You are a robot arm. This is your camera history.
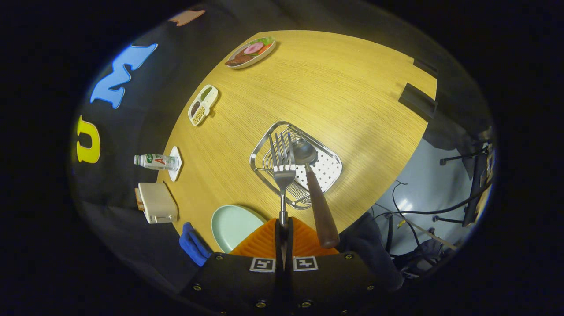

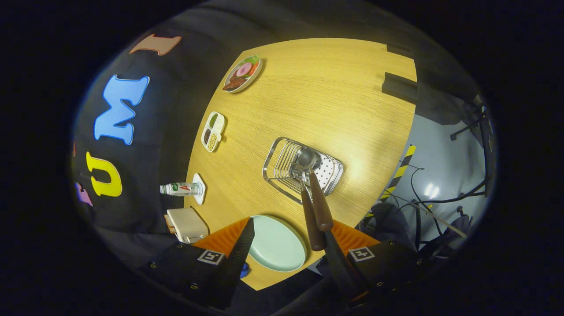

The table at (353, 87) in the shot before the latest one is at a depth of 9.1 inches.
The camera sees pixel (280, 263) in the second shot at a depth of 11.3 inches.
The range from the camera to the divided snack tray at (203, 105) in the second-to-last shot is 16.6 inches.
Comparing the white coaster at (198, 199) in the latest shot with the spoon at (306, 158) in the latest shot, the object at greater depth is the white coaster.
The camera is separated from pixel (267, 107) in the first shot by 12.3 inches.
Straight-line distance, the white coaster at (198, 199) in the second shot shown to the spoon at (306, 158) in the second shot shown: 21.6 inches.
